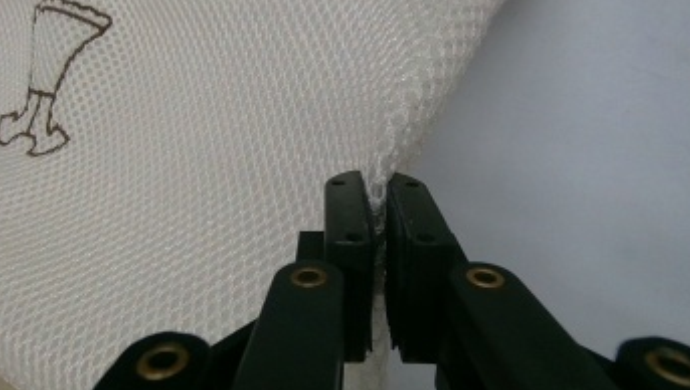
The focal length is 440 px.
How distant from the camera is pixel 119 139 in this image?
183mm

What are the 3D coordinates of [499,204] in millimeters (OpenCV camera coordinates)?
(56, 3, 161)

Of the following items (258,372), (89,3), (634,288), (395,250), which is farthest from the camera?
(89,3)

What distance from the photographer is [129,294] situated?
0.152 m

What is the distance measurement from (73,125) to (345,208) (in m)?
0.160

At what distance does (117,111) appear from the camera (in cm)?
18.6

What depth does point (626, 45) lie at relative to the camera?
0.602ft

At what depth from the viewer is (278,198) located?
0.153 m

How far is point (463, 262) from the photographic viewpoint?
77 millimetres

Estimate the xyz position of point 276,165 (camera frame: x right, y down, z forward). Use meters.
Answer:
(-0.025, -0.011, 0.159)

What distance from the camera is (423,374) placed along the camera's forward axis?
139 mm

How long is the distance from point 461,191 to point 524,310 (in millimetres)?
105

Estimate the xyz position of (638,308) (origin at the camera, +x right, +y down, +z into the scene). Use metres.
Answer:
(0.092, 0.036, 0.139)

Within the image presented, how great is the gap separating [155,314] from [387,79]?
0.108m

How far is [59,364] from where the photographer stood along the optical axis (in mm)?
137

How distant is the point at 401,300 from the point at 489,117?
0.121 meters

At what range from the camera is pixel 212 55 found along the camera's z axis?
17.7cm

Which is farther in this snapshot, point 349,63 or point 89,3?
point 89,3

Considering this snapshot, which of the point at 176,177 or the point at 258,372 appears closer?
the point at 258,372

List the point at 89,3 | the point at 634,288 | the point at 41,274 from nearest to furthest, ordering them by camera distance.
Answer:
the point at 634,288, the point at 41,274, the point at 89,3

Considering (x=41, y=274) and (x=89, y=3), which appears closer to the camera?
(x=41, y=274)

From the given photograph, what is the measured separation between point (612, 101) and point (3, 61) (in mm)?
280

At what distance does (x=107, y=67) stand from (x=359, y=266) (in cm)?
16.9
